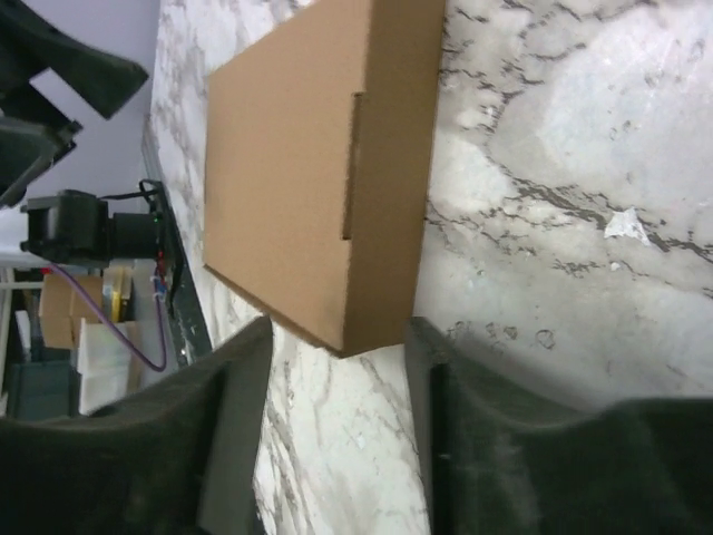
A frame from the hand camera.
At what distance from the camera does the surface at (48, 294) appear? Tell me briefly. The range from the camera to the surface at (48, 294) is 86.4 centimetres.
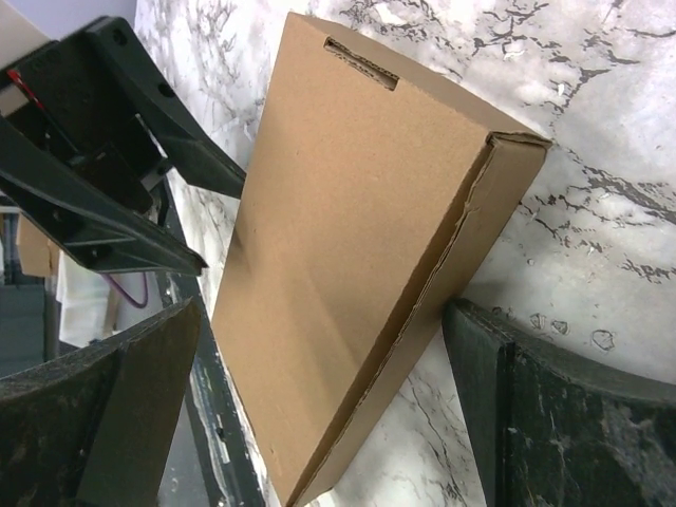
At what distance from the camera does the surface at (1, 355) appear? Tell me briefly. The range from the camera to the surface at (1, 355) is 179.6 centimetres.
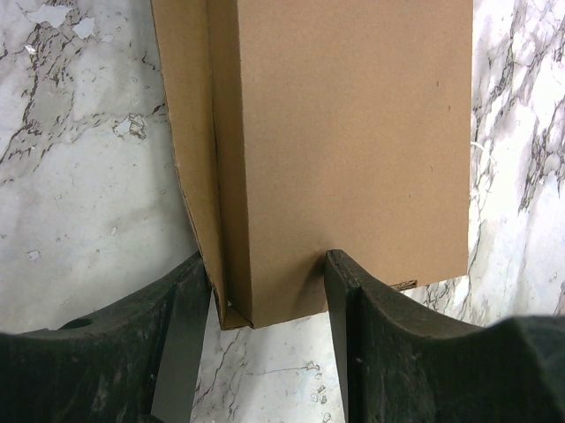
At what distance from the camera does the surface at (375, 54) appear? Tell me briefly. The range from the camera to the surface at (375, 54) is 15.1 centimetres.
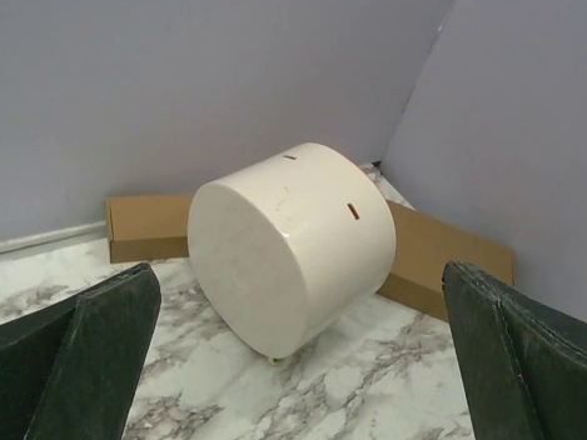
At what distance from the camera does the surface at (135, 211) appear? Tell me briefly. The range from the camera to the surface at (135, 211) is 76.3 centimetres.
